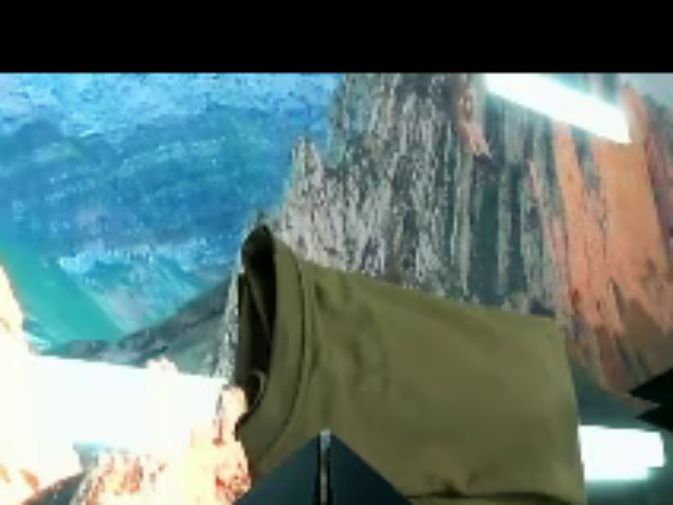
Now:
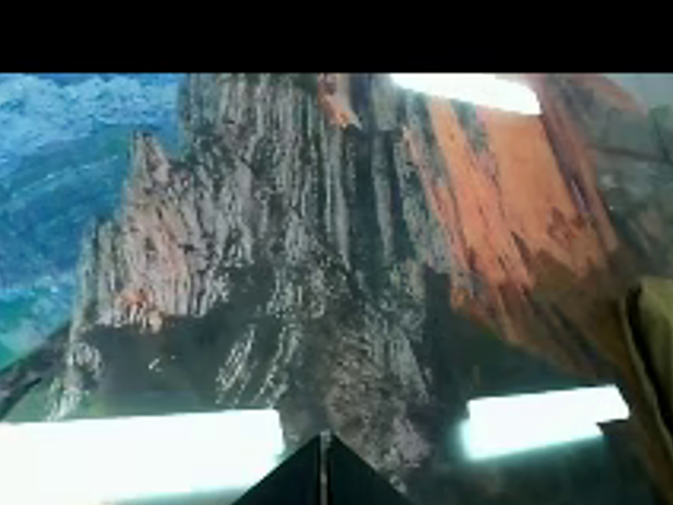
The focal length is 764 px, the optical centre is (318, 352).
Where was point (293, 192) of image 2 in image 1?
[426, 211]
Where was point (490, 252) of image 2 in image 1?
[590, 295]
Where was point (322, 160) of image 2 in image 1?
[454, 184]
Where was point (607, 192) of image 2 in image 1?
out of view
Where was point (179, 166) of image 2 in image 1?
[332, 173]
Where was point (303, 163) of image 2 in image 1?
[437, 185]
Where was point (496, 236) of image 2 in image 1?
[597, 280]
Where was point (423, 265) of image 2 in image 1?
[533, 299]
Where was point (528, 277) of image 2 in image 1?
[620, 325]
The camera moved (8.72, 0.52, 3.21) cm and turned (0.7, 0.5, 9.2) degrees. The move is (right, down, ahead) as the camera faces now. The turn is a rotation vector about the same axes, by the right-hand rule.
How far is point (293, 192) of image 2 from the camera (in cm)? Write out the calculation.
Same point in image 1: (426, 211)
Lens distortion: small
Without the rotation = (426, 211) rotated by (-0.7, -0.5, -9.2) degrees = (396, 206)
Shift in x = 396 - 293 = 103 px
Pixels from centre = 396 - 318 = 78 px
Depth = (focal length * move right - pixels from centre * move ahead) / shift = (764 * 8.72 - 78 * 3.21) / 103 = (6662.08 - 250.38) / 103 = 6411.7 / 103 = 62.2 cm
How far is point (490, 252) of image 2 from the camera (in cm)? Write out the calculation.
Same point in image 1: (590, 295)
Lens distortion: small
Without the rotation = (590, 295) rotated by (-0.7, -0.5, -9.2) degrees = (570, 262)
Shift in x = 570 - 490 = 80 px
Pixels from centre = 570 - 318 = 252 px
Depth = (focal length * move right - pixels from centre * move ahead) / shift = (764 * 8.72 - 252 * 3.21) / 80 = (6662.08 - 808.92) / 80 = 5853.16 / 80 = 73.2 cm
